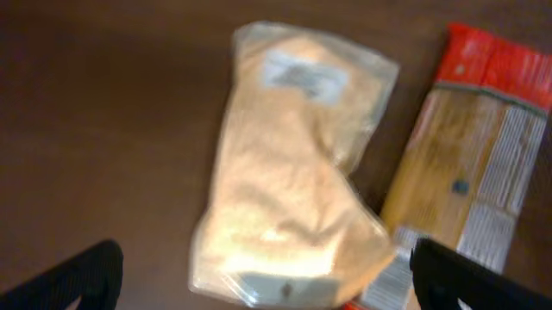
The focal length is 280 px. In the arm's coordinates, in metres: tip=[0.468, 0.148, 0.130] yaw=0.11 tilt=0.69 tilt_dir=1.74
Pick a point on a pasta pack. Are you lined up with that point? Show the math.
Pasta pack: pixel (483, 164)
Going straight down, the gripper lands at: (283, 236)
Offset right in the image: about 0.149 m
Offset up in the image: about 0.053 m
Image right, in the arm's axes = (cos(yaw), sin(yaw)) = (cos(0.11), sin(0.11)) = (0.994, 0.110)
Image up, in the arm's axes = (-sin(yaw), cos(yaw)) = (-0.110, 0.994)
Move = offset right * image right + offset up * image up = 0.149 * (0.994, 0.110) + 0.053 * (-0.110, 0.994) = (0.142, 0.069) m
Goal = tip + move = (0.468, 0.148) + (0.142, 0.069) = (0.610, 0.217) m
Distance to move = sqrt(0.142^2 + 0.069^2) = 0.158 m
Lined up (within 0.02 m)? 0.158 >= 0.02, so no
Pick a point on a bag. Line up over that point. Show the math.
Bag: pixel (293, 173)
Going straight down, the gripper lands at: (283, 236)
Offset right in the image: about 0.008 m
Offset up in the image: about 0.047 m
Image right, in the arm's axes = (cos(yaw), sin(yaw)) = (cos(0.11), sin(0.11)) = (0.994, 0.110)
Image up, in the arm's axes = (-sin(yaw), cos(yaw)) = (-0.110, 0.994)
Move = offset right * image right + offset up * image up = 0.008 * (0.994, 0.110) + 0.047 * (-0.110, 0.994) = (0.003, 0.048) m
Goal = tip + move = (0.468, 0.148) + (0.003, 0.048) = (0.471, 0.196) m
Distance to move = sqrt(0.003^2 + 0.048^2) = 0.048 m
Lined up already (within 0.02 m)? 0.048 >= 0.02, so no
